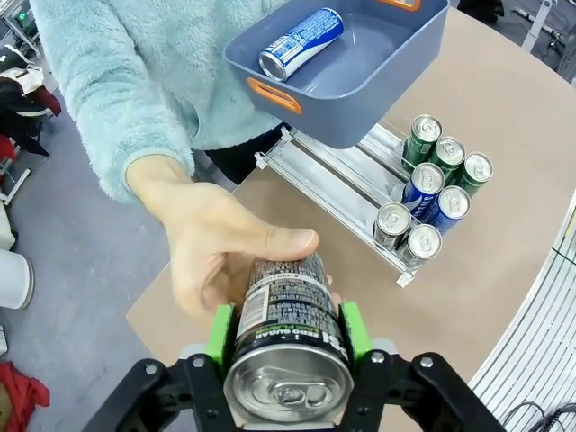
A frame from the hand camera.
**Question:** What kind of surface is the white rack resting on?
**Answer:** It is resting on a light brown tabletop.

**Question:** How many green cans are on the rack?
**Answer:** There are three green cans on the rack.

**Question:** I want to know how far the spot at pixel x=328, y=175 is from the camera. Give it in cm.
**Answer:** 62.9cm.

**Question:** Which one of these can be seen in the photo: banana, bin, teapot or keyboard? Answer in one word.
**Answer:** Bin

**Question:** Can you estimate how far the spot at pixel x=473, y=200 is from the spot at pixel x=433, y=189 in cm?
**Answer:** 19.3cm.

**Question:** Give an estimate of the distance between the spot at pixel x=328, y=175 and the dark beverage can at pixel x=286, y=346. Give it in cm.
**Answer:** 54.8cm.

